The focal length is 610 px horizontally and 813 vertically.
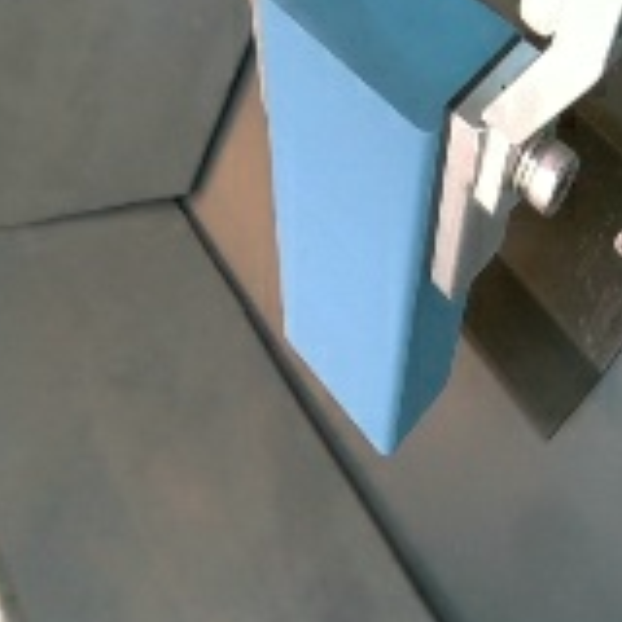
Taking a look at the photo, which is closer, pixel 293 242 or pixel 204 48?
pixel 293 242

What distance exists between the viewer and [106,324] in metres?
0.46

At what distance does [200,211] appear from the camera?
486 mm

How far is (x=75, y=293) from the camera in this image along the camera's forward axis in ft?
1.55

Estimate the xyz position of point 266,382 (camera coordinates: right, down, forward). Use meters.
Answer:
(-0.031, 0.037, 0.428)

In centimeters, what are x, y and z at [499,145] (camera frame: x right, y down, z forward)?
(3.4, -2.2, 10.6)

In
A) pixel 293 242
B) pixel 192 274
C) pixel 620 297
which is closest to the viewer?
pixel 293 242

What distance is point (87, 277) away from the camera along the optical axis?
0.48 meters

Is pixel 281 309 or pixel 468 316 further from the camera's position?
pixel 281 309

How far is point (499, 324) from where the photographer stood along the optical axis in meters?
0.31

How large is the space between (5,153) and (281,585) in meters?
0.33

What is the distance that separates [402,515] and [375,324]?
245 mm

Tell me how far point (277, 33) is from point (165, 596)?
0.32 metres

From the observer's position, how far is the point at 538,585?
0.33m

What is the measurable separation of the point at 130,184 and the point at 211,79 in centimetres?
9.6

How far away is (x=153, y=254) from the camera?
0.48m

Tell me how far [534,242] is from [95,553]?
0.994 feet

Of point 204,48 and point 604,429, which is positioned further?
point 204,48

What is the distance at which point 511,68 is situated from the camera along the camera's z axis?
0.383 feet

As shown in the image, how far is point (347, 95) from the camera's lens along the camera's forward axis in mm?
123

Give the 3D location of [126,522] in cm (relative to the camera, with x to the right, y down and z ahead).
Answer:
(-11.8, 10.2, 40.1)

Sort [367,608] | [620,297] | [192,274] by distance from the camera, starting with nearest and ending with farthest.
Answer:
[620,297], [367,608], [192,274]

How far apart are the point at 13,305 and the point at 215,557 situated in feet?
0.74
